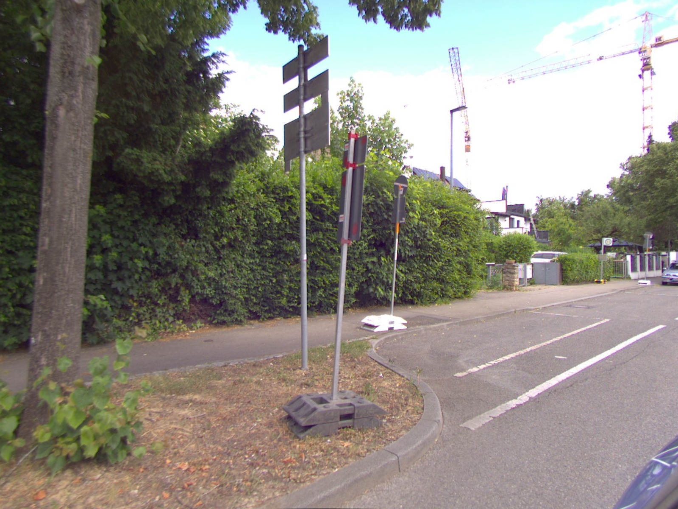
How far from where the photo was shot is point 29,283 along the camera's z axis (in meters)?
5.62

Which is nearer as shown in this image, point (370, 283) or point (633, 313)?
point (370, 283)

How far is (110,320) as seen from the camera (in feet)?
20.4

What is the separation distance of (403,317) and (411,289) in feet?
12.0

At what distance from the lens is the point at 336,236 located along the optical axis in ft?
30.6

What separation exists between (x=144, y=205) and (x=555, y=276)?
2038 cm

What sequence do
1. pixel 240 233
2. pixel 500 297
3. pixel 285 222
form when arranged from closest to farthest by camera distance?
1. pixel 240 233
2. pixel 285 222
3. pixel 500 297

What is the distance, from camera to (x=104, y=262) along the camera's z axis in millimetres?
6195

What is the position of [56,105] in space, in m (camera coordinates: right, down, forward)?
(-1.91, -0.97, 2.78)

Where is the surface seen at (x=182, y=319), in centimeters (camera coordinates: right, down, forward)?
(-289, 115, 769)

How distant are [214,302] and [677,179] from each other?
33232mm

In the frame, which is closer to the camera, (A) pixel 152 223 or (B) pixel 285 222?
(A) pixel 152 223

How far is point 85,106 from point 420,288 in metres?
9.85

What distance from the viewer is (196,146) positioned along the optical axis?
610 cm

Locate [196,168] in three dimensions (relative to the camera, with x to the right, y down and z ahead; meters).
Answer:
(-2.24, -1.30, 6.56)

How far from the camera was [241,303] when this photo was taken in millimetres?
8422

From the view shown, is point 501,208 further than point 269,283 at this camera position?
Yes

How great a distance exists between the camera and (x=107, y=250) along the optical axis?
621 cm

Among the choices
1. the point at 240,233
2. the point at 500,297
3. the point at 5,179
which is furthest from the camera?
the point at 500,297

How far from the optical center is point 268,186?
8.45 meters

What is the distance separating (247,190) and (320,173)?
2.81m

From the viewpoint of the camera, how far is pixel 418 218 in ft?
37.1

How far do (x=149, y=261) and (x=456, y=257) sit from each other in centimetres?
885
